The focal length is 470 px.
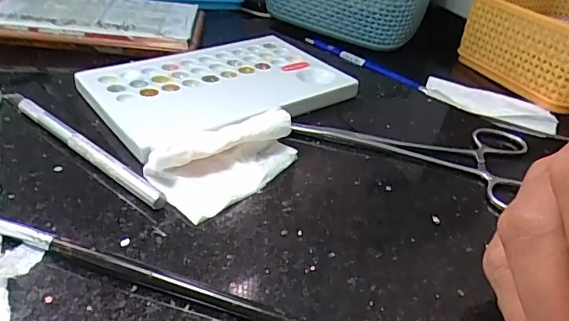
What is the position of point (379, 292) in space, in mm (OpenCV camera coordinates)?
(36, 50, 180)

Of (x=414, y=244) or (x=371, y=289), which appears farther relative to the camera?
(x=414, y=244)

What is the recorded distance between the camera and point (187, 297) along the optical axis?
167 mm

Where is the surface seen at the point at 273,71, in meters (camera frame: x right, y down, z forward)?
(-0.007, -0.060, 0.316)

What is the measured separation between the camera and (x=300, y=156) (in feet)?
0.82

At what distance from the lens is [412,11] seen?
16.65 inches

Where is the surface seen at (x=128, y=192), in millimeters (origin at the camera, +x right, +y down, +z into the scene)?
(-71, 14, 213)

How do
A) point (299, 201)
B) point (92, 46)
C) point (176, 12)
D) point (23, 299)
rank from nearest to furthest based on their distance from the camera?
point (23, 299) < point (299, 201) < point (92, 46) < point (176, 12)

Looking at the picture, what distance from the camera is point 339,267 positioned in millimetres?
188

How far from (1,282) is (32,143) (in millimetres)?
95

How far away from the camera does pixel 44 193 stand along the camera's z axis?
20.8 cm

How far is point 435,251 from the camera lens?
0.20 m

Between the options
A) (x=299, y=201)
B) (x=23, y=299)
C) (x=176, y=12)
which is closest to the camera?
(x=23, y=299)

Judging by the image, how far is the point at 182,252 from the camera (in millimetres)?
187

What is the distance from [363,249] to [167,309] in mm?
83

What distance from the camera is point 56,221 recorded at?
0.20 metres

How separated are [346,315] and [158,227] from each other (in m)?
0.09

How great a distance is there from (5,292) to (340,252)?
12.4 cm

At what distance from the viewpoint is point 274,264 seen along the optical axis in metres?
0.19

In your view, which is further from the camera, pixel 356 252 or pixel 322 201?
pixel 322 201

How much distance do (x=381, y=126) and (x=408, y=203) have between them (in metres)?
0.13

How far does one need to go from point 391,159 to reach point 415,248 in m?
0.07
